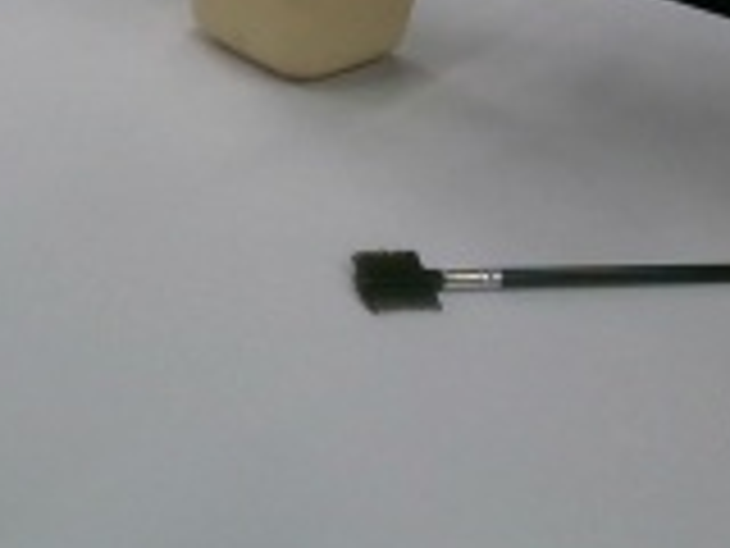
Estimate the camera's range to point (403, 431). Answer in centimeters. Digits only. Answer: 26.8
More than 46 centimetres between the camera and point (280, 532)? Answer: No.
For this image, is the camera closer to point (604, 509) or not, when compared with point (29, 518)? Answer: No.
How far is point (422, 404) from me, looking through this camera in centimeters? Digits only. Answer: 27.8
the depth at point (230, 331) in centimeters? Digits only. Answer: 28.4
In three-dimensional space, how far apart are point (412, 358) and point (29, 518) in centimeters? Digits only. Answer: 12.1
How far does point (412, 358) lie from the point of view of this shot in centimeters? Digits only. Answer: 29.3
